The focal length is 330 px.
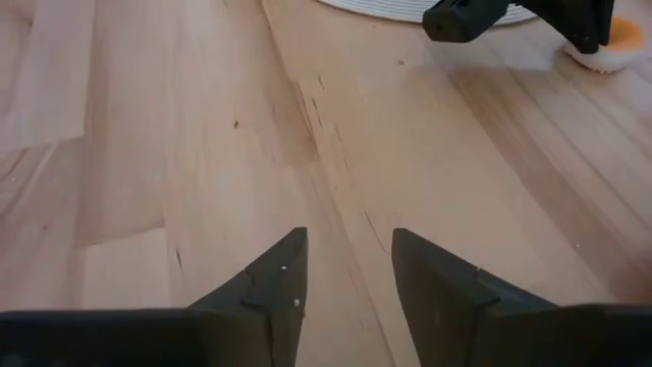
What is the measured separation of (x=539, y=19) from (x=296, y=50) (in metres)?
0.21

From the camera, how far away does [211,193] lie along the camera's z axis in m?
0.19

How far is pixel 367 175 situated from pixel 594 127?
16.0 cm

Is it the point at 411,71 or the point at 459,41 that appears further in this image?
the point at 411,71

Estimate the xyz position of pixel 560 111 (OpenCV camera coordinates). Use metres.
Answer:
(0.163, -0.052, 0.226)

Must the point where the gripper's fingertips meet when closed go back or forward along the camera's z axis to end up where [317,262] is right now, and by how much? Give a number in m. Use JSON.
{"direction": "forward", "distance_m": 0.058}

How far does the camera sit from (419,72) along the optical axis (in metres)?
0.24

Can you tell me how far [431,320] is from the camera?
7.9 centimetres

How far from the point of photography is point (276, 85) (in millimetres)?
234

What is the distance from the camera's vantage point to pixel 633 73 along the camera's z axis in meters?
0.25

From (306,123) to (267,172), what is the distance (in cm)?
4.4

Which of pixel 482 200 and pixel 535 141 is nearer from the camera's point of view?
pixel 482 200

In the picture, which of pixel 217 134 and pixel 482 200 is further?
pixel 217 134

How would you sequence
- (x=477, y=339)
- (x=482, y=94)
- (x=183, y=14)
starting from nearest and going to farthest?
(x=477, y=339) < (x=482, y=94) < (x=183, y=14)

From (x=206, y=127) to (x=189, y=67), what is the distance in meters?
0.06

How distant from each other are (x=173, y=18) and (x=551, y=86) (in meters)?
0.30

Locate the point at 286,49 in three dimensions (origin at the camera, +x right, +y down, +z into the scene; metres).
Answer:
(-0.028, -0.105, 0.255)

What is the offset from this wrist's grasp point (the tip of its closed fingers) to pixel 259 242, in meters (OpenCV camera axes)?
(-0.044, 0.010, 0.063)

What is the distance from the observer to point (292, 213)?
7.15 inches

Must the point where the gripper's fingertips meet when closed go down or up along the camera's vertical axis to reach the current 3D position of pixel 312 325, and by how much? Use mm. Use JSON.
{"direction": "down", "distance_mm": 45}

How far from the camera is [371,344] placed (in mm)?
148

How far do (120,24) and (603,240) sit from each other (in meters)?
0.36

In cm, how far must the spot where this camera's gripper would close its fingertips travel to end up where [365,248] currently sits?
6.5

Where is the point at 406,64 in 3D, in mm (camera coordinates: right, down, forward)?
(62, -91, 248)

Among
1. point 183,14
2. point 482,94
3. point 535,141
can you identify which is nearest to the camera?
point 535,141

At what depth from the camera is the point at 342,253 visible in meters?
0.17

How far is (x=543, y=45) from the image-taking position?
264 mm
